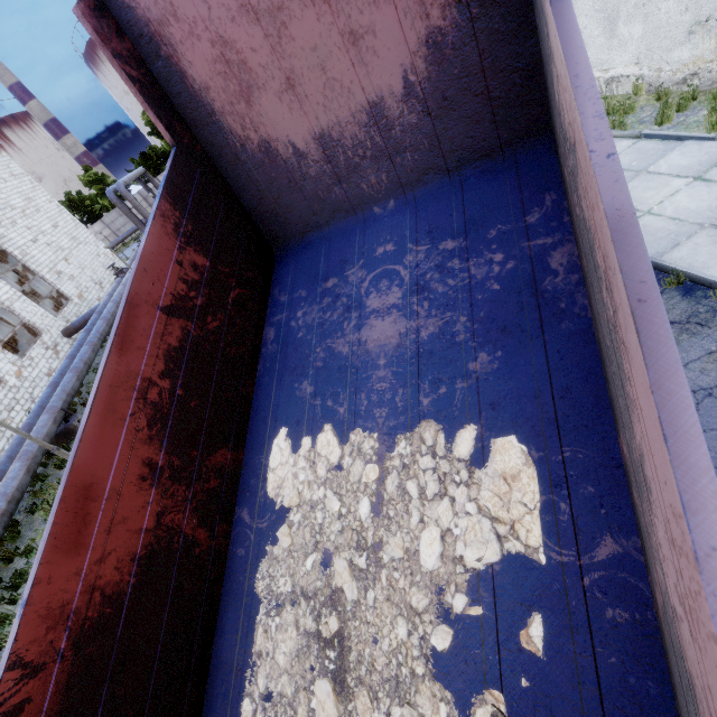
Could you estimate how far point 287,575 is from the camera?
2.71 meters

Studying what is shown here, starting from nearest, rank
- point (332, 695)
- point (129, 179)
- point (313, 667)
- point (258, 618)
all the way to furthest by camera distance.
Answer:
point (332, 695) < point (313, 667) < point (258, 618) < point (129, 179)

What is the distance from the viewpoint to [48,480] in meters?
11.3

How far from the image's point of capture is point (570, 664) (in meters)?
1.76

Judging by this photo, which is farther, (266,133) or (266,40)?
(266,133)

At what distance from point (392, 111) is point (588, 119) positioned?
7.32ft

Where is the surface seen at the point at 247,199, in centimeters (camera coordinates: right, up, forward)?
(-121, 172, 389)

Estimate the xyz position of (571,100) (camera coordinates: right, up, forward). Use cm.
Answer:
(78, 95, 132)

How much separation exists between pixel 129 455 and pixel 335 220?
2.85m

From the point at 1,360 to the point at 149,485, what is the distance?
1996 cm

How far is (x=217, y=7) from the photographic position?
2.78 meters

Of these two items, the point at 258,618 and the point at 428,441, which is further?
the point at 258,618

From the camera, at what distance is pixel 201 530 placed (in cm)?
295

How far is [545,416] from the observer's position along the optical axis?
2.18 m

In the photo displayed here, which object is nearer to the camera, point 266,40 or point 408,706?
point 408,706

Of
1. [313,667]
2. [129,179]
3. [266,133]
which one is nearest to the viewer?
[313,667]

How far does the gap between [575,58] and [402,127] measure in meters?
1.98

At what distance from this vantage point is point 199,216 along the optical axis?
11.3ft

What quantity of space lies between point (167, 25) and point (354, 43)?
1597 mm

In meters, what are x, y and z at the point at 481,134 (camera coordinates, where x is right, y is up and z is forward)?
(1.00, 1.82, 2.92)

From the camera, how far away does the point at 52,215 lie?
2652cm

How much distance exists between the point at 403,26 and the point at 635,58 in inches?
397

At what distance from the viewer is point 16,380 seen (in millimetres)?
16266
